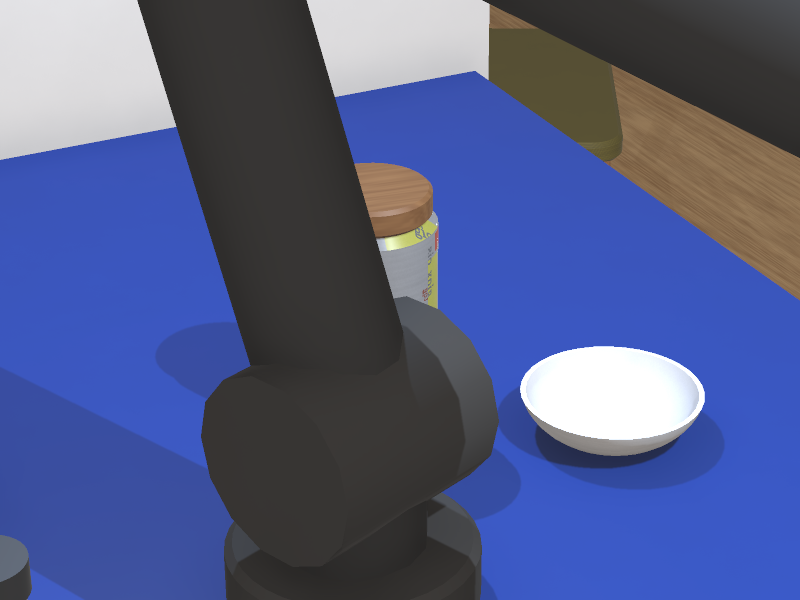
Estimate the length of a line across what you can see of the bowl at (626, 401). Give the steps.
Actual size ≈ 9.8 cm
Opposite edges: (523, 401), (704, 401)
Apparent size = 704 − 523 = 181 px
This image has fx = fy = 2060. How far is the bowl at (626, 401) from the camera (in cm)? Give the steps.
Depth = focal length × actual size / apparent size = 2060 × 9.8 / 181 = 111.5 cm
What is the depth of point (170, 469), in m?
1.110
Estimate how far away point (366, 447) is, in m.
0.907
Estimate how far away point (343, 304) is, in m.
0.917
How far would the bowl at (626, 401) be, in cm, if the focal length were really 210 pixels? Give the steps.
Depth = focal length × actual size / apparent size = 210 × 9.8 / 181 = 11.4 cm
